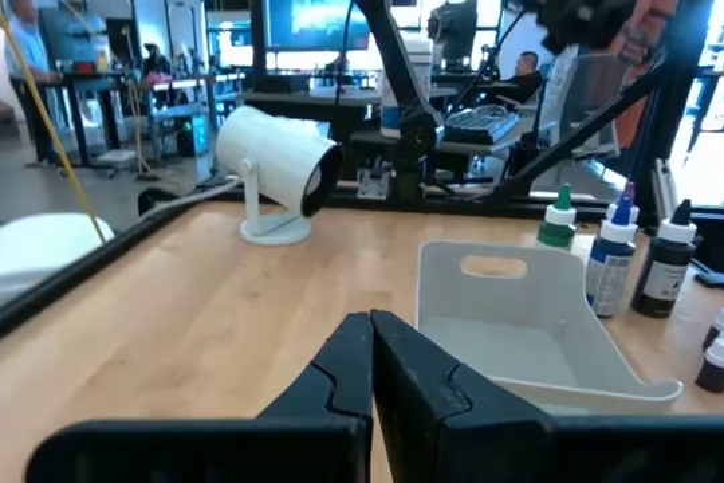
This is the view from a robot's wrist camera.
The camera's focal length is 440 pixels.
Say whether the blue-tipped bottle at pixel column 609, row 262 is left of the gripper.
No.
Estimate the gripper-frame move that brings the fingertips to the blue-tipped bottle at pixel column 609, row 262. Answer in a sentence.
It's 26.6 centimeters right, 10.3 centimeters down and 29.4 centimeters forward.
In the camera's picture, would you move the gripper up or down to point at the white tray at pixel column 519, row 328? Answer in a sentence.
Shift down.
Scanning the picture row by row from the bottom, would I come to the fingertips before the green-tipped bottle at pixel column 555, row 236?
Yes.
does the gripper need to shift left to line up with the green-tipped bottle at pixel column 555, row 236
No.
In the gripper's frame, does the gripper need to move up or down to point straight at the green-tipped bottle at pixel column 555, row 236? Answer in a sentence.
Shift down.
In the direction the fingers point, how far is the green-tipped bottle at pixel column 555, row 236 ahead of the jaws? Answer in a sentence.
I'd say 34.7 centimeters.
